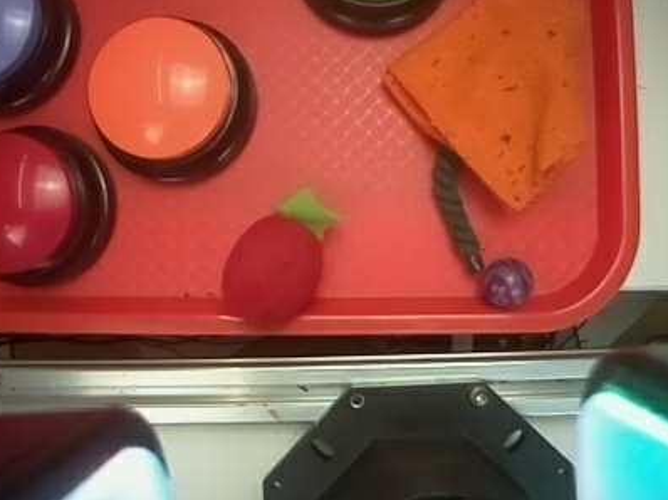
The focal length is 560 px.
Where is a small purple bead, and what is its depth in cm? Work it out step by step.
Position in the image: (507, 281)
Edges: (480, 284), (532, 284)
Size in pixels = 532 - 480 = 52 px
Real size ~ 2.6 cm
Depth = focal length * real size / size in pixels = 560 * 2.6 / 52 = 28.0 cm
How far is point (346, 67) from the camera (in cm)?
29.8
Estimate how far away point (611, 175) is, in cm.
29.7
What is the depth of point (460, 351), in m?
0.293
